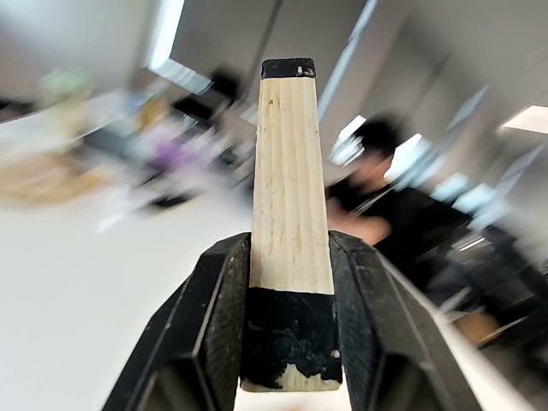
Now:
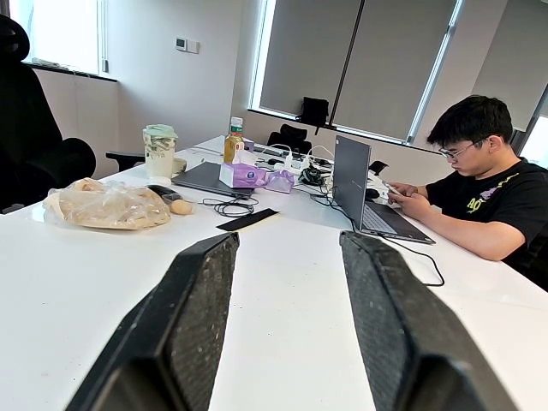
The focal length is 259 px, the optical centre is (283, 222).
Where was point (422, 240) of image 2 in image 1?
hidden
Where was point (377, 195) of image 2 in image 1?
hidden
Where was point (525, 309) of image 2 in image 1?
hidden
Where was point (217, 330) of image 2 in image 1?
on the gripper
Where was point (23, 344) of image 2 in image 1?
out of view
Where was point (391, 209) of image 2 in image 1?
hidden
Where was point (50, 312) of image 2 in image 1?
out of view
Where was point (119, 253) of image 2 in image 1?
[42, 227]
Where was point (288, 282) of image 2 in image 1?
hidden
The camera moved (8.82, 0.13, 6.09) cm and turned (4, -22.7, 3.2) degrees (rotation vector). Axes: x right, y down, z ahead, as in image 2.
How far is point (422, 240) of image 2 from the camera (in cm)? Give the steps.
Same point in image 1: hidden, so can't triangulate
Depth: about 76.8 cm
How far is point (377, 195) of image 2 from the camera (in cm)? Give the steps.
Same point in image 1: hidden, so can't triangulate
Depth: about 115.4 cm
